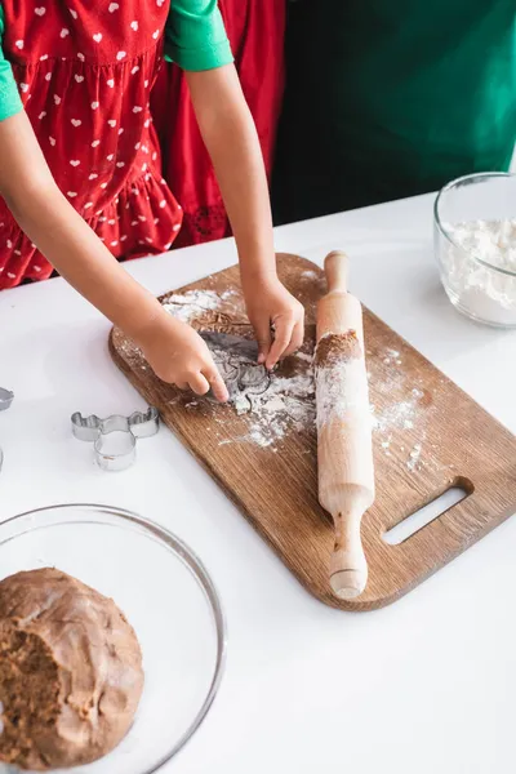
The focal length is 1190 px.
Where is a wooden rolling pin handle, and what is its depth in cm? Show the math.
Position in the image: (348, 556)
Edge pixels: (347, 599), (350, 511)
Size in pixels = √((350 − 347)² + (599 − 511)²) = 88 px
Real size ≈ 7.6 cm
Depth = focal length × real size / size in pixels = 1190 × 7.6 / 88 = 102.8 cm
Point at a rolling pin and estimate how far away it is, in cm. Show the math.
Position in the image: (343, 426)
Edge pixels: (336, 253), (351, 596)
Size in pixels = √((351 − 336)² + (596 − 253)²) = 343 px
Real size ≈ 32.6 cm
Depth = focal length × real size / size in pixels = 1190 × 32.6 / 343 = 113.1 cm
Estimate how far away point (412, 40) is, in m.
1.490
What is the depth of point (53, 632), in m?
0.916
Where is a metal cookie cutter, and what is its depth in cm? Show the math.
Position in the image: (115, 436)
Edge pixels: (79, 440), (158, 428)
Size in pixels = √((158 − 79)² + (440 − 428)²) = 80 px
Real size ≈ 7.7 cm
Depth = focal length × real size / size in pixels = 1190 × 7.7 / 80 = 114.5 cm
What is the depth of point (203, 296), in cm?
132.3
